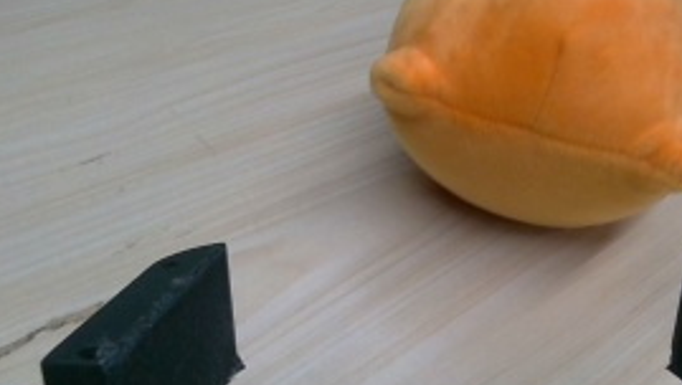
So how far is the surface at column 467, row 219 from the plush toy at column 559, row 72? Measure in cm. 8.1
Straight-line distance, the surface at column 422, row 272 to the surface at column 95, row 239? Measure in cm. 12.4
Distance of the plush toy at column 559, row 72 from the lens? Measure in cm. 16.0
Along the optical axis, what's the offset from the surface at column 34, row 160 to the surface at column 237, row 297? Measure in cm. -5.8
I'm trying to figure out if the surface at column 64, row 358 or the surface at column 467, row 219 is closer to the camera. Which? surface at column 64, row 358
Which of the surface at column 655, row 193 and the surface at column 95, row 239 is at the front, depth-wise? surface at column 655, row 193
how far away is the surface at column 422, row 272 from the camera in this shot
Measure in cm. 20.4
